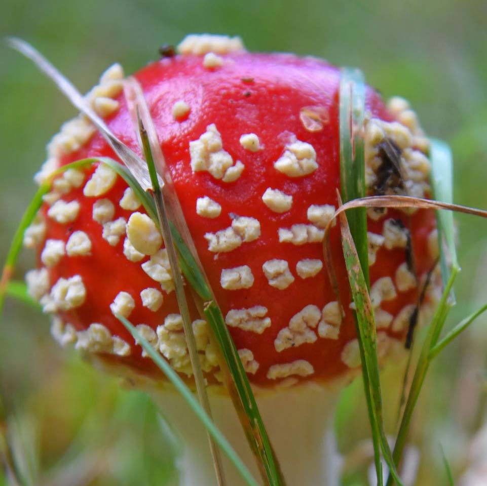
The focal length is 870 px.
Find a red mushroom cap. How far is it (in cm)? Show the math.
Position in the image: (232, 215)
Edge pixels: (26, 236), (427, 194)
Apparent size = √((427 - 26)² + (236 - 194)²) = 403 px
Real size ≈ 6.0 cm
Distance from the camera = focal length × real size / apparent size = 870 × 6.0 / 403 = 13.0 cm
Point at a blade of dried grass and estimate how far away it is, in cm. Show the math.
Position in the image: (85, 110)
Edge pixels: (13, 37), (161, 184)
Apparent size = √((161 - 13)² + (184 - 37)²) = 209 px
Real size ≈ 3.3 cm
Distance from the camera = focal length × real size / apparent size = 870 × 3.3 / 209 = 13.7 cm
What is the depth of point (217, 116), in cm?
12.9
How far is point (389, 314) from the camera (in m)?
0.133
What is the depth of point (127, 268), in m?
0.127
